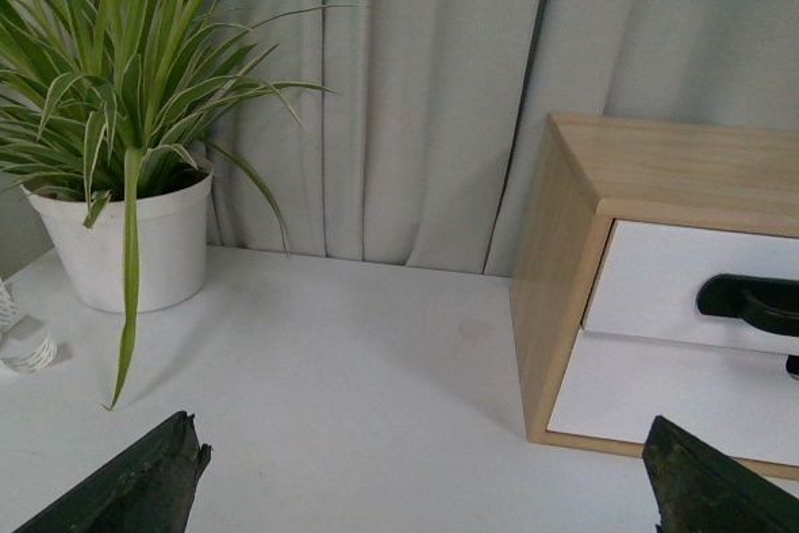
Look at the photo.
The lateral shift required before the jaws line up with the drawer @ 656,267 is 7 in right.
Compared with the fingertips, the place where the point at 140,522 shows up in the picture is lower.
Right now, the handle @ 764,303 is 13 in from the gripper tips.
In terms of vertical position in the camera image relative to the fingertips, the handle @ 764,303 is further up.
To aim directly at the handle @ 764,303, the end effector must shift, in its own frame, down.
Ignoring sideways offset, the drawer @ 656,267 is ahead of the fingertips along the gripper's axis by 9 in.
